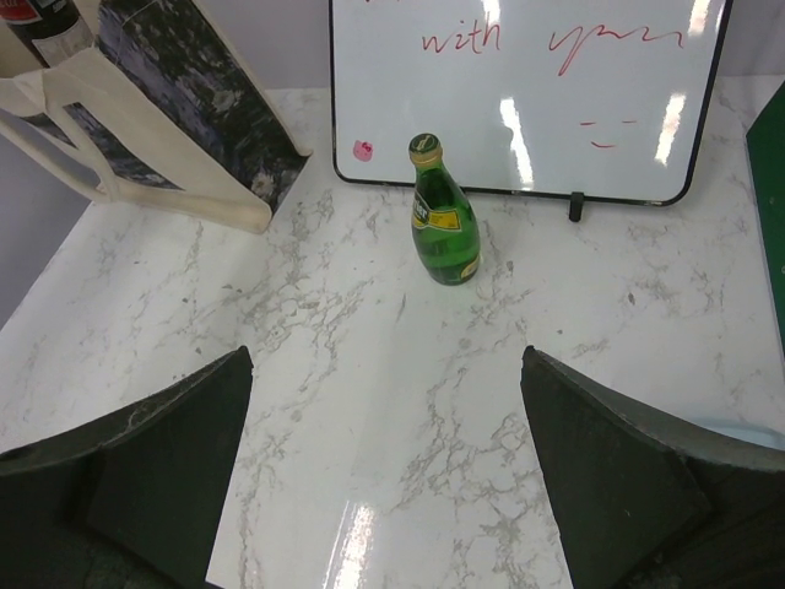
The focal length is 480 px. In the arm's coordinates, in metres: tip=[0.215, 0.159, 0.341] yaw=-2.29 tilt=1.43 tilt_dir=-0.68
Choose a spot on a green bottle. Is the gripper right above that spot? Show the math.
Green bottle: pixel (445, 232)
Spot straight below the gripper: (483, 512)
Error right in the image ~ -0.003 m
Error up in the image ~ 0.235 m
Image right, in the arm's axes = (cos(yaw), sin(yaw)) = (cos(-2.29), sin(-2.29)) = (-0.659, -0.752)
Image up, in the arm's axes = (-sin(yaw), cos(yaw)) = (0.752, -0.659)
Move = error right * image right + error up * image up = -0.003 * (-0.659, -0.752) + 0.235 * (0.752, -0.659) = (0.179, -0.153) m
Goal = tip + move = (0.215, 0.159) + (0.179, -0.153) = (0.394, 0.006) m
Length of the move = sqrt(0.179**2 + (-0.153)**2) = 0.235 m
Lined up (within 0.02 m)? 0.235 >= 0.02, so no
